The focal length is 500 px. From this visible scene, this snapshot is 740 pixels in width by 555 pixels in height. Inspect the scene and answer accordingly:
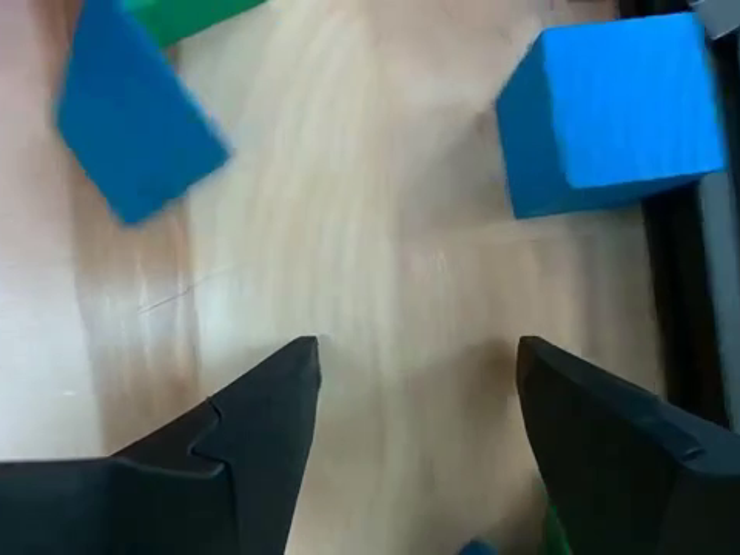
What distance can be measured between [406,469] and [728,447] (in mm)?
67

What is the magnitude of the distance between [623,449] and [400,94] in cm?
8.8

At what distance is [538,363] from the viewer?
9.3 centimetres

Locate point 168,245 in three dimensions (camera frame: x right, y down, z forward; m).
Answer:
(-0.045, -0.007, 0.114)

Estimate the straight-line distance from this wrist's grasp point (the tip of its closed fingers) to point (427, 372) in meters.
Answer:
0.005

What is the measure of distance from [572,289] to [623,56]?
0.050 metres

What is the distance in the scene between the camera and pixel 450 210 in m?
0.116

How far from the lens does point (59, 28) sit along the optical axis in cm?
11.7

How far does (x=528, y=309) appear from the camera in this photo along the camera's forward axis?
0.115 meters

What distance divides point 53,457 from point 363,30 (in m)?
0.119

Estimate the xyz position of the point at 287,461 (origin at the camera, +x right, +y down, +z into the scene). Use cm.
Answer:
(-1.3, 3.0, 8.2)

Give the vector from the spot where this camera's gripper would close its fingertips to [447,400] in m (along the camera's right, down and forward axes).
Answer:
(0.004, 0.009, 0.004)

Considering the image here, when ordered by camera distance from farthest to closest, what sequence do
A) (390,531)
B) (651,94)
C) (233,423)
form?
(390,531) → (651,94) → (233,423)

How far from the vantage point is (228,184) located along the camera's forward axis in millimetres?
115

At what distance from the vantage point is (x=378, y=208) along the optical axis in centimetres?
11.5

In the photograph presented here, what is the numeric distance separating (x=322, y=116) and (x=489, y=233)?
4.7 cm

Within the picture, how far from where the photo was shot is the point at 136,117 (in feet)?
0.328

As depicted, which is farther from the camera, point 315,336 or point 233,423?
point 315,336

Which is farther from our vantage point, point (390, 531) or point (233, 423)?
point (390, 531)

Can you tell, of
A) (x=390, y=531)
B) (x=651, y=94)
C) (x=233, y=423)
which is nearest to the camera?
(x=233, y=423)

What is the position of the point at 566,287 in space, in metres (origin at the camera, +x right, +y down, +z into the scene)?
(0.046, 0.002, 0.115)

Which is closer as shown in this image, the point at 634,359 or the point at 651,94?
the point at 651,94

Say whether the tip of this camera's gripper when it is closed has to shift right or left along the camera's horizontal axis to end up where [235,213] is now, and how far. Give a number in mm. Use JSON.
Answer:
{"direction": "left", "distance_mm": 44}

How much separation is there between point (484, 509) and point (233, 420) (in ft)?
0.230

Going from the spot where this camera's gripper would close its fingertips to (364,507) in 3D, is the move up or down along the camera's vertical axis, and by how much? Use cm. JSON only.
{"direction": "down", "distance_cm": 3.2}

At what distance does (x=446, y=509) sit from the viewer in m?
0.111

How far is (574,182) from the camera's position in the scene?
0.285 ft
